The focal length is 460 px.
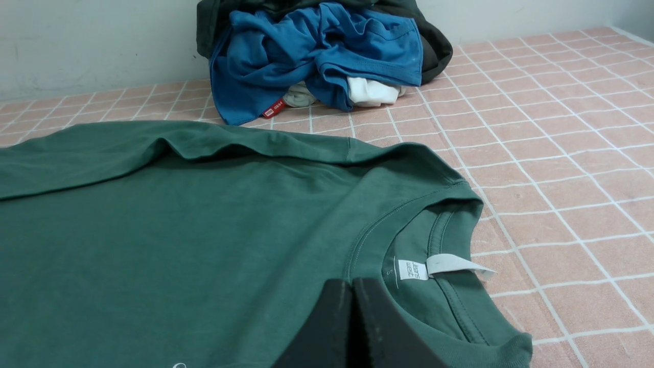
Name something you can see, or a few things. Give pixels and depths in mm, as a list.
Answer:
- collar (378, 230): 379 mm
- white label (413, 269): 330 mm

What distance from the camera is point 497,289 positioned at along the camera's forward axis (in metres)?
0.32

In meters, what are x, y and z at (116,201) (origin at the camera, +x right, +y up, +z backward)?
(-0.216, -0.009, -0.457)

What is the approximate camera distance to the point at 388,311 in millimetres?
95

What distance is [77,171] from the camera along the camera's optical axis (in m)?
0.51

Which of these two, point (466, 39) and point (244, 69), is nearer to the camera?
point (244, 69)

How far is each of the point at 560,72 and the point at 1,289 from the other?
660 millimetres

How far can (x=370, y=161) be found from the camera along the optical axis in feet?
1.50

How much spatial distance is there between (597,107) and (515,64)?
16.7 cm

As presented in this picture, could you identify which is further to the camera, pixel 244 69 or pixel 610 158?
pixel 244 69

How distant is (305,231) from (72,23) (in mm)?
559

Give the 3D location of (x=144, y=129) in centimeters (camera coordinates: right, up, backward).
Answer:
(-23.7, 7.8, -57.3)

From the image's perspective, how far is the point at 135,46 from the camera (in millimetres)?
721

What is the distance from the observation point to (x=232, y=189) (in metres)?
0.46

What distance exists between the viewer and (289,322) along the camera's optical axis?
30.6cm

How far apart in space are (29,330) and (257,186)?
0.708ft

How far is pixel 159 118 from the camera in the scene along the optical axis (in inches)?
24.70

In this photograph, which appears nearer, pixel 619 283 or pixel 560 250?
pixel 619 283
